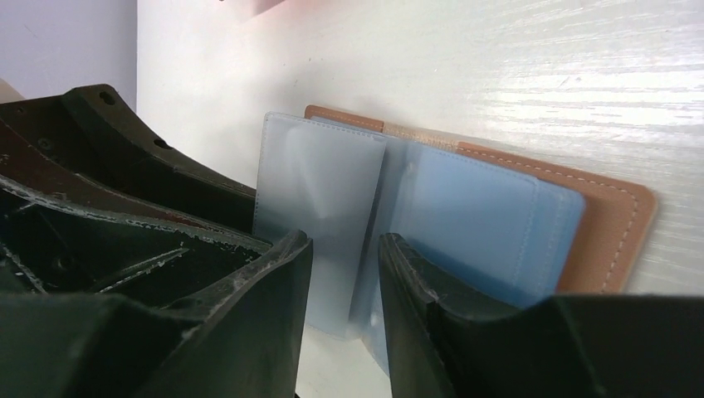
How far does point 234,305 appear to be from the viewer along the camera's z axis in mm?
72

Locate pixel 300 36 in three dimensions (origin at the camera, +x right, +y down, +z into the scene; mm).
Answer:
(-29, -96, 212)

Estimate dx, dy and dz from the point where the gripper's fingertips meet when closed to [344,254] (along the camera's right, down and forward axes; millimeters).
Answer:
(1, 7, 10)

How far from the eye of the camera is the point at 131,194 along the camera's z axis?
170mm

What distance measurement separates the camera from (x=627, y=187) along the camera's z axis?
95mm

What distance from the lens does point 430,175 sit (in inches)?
5.31

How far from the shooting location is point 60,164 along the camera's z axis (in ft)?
0.488

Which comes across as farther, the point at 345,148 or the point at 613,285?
the point at 345,148

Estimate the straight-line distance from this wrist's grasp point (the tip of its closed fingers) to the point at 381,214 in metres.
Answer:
0.020

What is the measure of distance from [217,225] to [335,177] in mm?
52

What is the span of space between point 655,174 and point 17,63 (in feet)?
2.274

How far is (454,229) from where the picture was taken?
0.127 metres

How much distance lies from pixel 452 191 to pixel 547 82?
45 mm

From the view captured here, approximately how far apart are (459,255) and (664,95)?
0.072 meters

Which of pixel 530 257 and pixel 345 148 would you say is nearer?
pixel 530 257

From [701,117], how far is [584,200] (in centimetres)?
3.1

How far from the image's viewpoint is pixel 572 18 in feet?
0.345

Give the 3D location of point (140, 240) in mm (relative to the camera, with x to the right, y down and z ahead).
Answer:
(-78, 16, 134)

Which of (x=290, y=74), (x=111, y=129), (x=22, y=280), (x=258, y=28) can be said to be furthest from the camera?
(x=258, y=28)

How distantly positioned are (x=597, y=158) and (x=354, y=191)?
0.278ft

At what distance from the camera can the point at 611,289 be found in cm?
9.8

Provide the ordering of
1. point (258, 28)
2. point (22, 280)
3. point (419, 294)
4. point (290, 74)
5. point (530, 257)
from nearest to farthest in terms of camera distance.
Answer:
1. point (419, 294)
2. point (530, 257)
3. point (22, 280)
4. point (290, 74)
5. point (258, 28)

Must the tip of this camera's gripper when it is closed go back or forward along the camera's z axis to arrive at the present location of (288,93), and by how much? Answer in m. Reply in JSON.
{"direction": "forward", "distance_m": 0.074}

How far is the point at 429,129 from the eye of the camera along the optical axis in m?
0.145

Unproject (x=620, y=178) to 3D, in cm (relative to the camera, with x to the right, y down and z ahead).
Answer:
(7.4, -0.5, 9.7)

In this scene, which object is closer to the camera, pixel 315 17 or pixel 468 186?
pixel 468 186

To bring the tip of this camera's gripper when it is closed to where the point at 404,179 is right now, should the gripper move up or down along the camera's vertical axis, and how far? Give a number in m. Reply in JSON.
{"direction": "up", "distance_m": 0.025}
